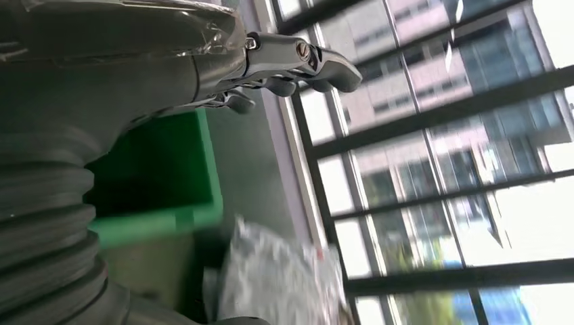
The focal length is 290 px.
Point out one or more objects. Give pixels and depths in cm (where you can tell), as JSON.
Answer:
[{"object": "blurred white parcel", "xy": [277, 277]}, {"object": "box", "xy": [162, 190], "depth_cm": 32.1}]

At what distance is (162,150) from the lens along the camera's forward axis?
321 mm
